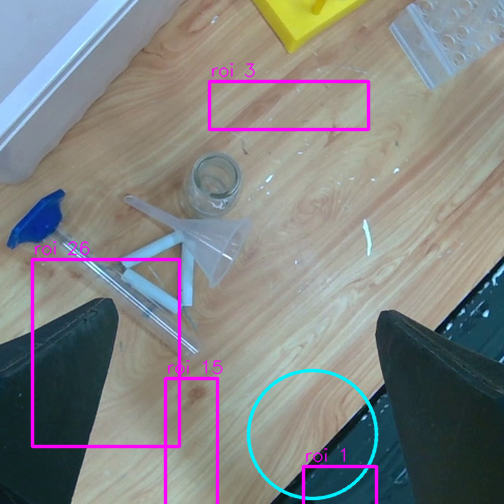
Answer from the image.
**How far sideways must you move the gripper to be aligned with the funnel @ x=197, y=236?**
4.4 cm to the left

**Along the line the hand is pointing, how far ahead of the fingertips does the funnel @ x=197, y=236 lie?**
17.8 cm

